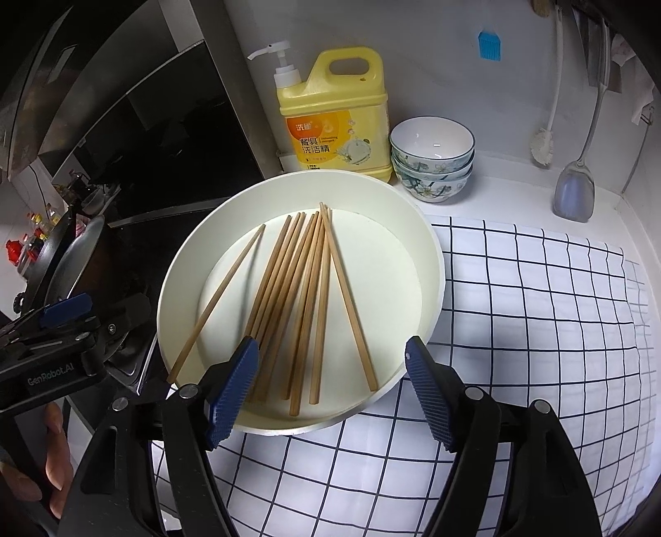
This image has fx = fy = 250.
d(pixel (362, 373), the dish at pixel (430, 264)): 0.114 meters
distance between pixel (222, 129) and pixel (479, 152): 0.414 meters
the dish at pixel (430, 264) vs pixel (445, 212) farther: pixel (445, 212)
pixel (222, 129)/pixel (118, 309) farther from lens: pixel (222, 129)
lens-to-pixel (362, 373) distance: 0.216 meters
